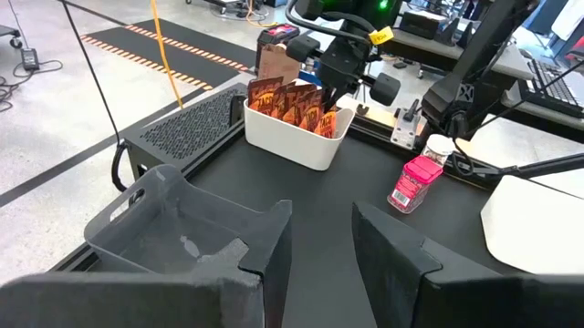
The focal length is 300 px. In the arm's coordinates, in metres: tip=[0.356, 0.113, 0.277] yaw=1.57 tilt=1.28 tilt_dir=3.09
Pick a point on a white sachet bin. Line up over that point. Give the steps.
White sachet bin: at (292, 141)
Spot straight below the gripper: below the picture
Error right in the picture ≈ 0.020 m
Error up in the picture ≈ 0.384 m
Picture right, in the arm's axes = (cos(yaw), sin(yaw)) = (cos(1.57), sin(1.57)) = (0.001, 1.000)
Picture up, in the arm's axes = (-sin(yaw), cos(yaw)) = (-1.000, 0.001)
Move = error right · picture right + error up · picture up = 0.020 · (0.001, 1.000) + 0.384 · (-1.000, 0.001) = (-0.384, 0.020) m
Goal = tip + move = (0.356, 0.113) + (-0.384, 0.020) = (-0.028, 0.133) m
Distance to move = √((-0.384)² + 0.020²) = 0.385 m
Lined up before the move (within 0.02 m)? 0.385 ≥ 0.02, so no
